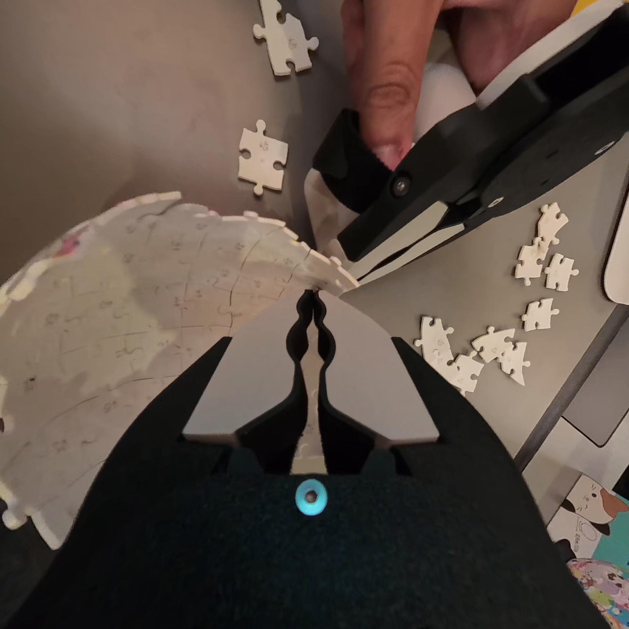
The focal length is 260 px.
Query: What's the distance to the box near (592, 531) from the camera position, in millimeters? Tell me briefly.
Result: Maybe 271 mm.
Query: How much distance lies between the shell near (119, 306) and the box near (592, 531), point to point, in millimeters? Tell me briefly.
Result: 459 mm
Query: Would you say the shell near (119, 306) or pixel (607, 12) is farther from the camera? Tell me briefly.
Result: Probably the shell near (119, 306).
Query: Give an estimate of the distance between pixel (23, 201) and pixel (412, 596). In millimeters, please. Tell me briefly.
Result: Best guess: 212 mm.
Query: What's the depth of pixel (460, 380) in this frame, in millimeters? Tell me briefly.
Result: Estimated at 227 mm.
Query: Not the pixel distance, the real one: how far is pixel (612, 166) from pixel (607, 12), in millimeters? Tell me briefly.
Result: Roughly 257 mm.
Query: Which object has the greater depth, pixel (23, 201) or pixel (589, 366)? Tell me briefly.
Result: pixel (589, 366)
